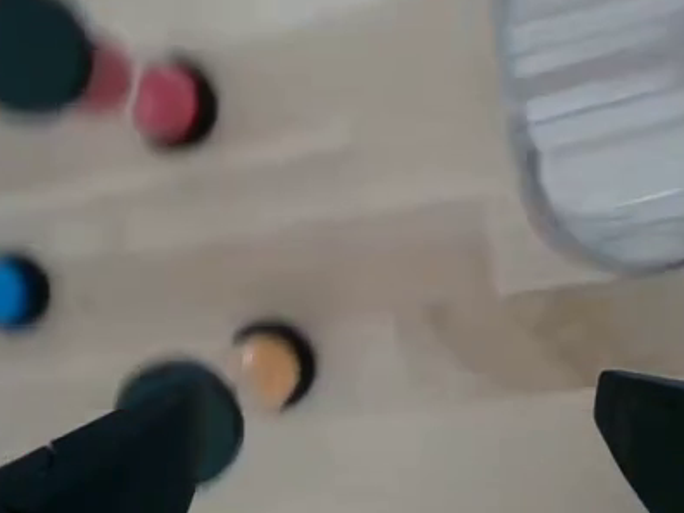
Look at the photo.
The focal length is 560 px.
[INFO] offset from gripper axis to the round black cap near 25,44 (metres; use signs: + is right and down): -0.121, -0.072
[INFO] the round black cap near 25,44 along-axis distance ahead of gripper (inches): 4.2
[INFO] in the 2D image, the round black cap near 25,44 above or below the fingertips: above
